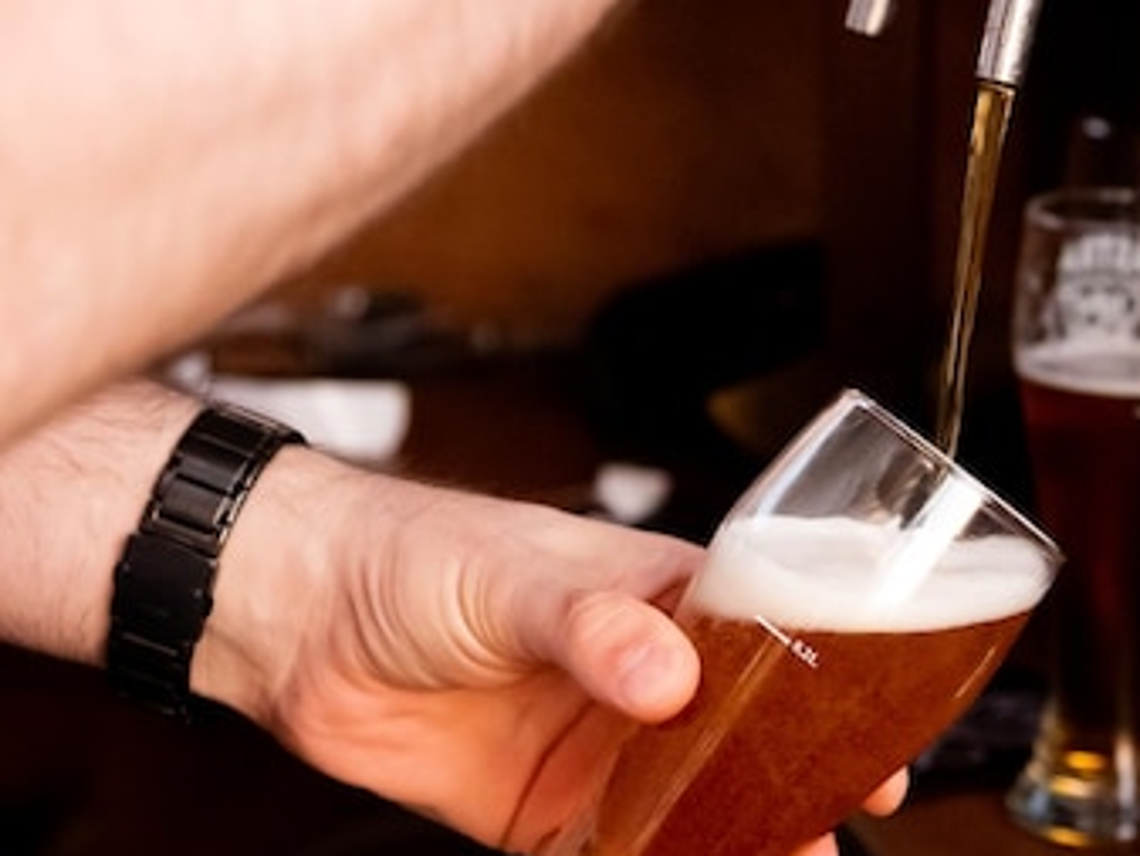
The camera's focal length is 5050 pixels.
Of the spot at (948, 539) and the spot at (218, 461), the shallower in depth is the spot at (948, 539).
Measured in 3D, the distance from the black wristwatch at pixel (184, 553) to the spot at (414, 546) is 0.08 metres.
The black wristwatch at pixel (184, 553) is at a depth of 1.34 metres.
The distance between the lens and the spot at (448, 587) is 1.29 metres.
